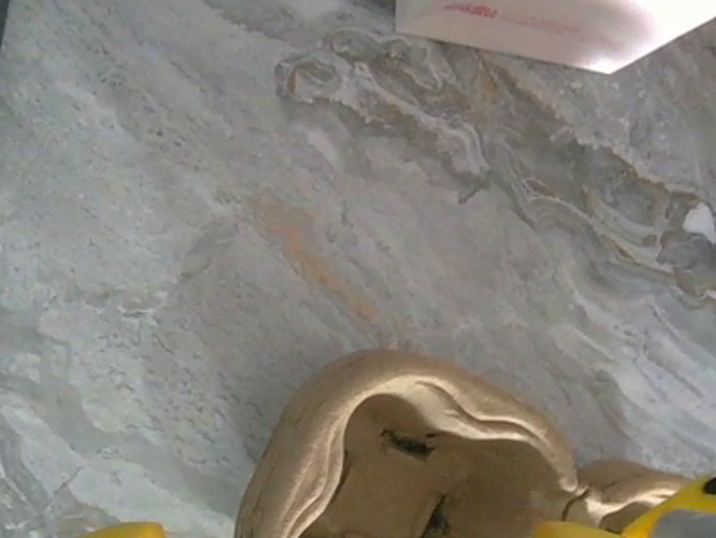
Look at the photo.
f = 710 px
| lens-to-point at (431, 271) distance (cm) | 31.6 |
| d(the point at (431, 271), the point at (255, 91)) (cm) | 10.9 |
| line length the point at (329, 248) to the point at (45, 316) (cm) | 11.6 |
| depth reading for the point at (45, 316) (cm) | 26.6 |
